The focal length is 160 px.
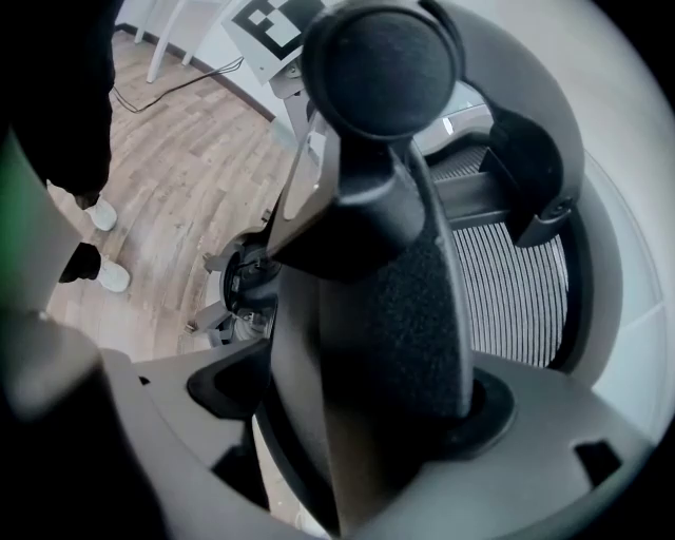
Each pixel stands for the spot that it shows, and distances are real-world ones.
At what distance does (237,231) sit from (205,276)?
0.33 meters

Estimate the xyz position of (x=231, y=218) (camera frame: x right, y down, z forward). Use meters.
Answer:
(-0.653, -0.294, 0.839)

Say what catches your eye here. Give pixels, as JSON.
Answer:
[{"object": "mesh", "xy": [516, 284]}]

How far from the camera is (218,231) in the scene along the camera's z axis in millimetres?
770

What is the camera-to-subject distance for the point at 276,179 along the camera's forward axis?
3.816ft

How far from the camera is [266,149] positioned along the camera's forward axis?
3.655ft

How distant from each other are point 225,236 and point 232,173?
46.2cm

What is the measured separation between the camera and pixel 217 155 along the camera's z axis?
2.557 feet

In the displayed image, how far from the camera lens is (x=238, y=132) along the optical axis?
910mm

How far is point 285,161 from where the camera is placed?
49.76 inches

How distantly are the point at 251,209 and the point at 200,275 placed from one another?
53.3 cm

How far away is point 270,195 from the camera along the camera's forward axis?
1.09 m

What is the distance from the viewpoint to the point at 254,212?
38.26 inches

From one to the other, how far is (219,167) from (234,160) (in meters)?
0.14

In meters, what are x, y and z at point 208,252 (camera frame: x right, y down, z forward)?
(-0.702, -0.078, 0.713)
